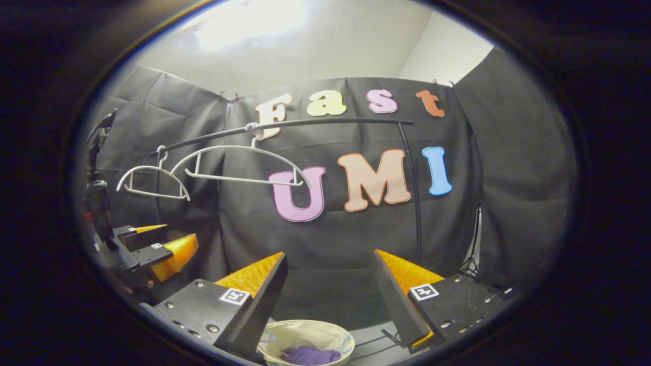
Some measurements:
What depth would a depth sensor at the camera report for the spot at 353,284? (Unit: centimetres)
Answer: 68.2cm
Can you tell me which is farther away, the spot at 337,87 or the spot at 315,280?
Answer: the spot at 337,87
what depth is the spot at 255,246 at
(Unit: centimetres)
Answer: 74.7cm
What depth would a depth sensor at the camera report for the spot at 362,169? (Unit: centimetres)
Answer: 76.2cm
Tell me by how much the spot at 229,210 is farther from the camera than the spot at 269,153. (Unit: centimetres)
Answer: 32.8cm
